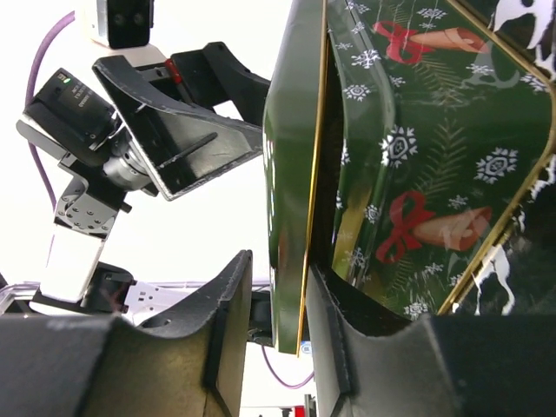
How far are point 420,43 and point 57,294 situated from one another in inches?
21.13

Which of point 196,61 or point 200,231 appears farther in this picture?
point 200,231

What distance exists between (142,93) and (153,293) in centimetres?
41.0

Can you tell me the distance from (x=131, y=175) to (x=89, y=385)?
320 millimetres

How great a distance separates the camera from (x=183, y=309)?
81 millimetres

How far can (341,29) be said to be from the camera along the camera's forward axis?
0.118m

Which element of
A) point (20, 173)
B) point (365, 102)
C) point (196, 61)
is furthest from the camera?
point (20, 173)

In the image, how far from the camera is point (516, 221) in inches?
4.10

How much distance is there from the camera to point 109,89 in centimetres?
21.8

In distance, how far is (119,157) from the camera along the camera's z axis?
30.9 cm

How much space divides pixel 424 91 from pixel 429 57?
0.020 metres

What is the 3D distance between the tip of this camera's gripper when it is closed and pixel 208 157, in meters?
0.107

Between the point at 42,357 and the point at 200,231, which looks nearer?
the point at 42,357

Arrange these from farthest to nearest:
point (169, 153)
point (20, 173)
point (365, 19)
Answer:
point (20, 173), point (169, 153), point (365, 19)

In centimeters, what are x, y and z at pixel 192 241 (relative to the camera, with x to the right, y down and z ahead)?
(-23.6, 7.7, 90.4)

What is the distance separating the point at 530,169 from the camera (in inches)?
3.71

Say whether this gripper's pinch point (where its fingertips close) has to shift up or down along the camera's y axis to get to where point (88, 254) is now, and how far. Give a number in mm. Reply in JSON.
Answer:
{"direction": "down", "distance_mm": 31}

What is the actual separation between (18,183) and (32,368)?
1005mm

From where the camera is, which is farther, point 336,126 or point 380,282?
point 380,282

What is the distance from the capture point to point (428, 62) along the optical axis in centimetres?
10.1

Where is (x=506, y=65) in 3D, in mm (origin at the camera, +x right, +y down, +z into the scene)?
(65, -43, 98)

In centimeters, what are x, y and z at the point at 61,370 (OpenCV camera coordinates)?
(-2.0, 1.4, 3.1)

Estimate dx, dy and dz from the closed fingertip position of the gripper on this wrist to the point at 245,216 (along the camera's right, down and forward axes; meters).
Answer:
(-0.089, -0.008, 0.709)

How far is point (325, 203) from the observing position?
11.4 centimetres

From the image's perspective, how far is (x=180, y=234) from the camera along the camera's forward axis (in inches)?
35.09

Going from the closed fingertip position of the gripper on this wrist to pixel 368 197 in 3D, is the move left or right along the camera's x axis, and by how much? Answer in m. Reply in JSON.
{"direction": "right", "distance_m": 0.028}

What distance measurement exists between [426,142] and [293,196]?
4.2 centimetres
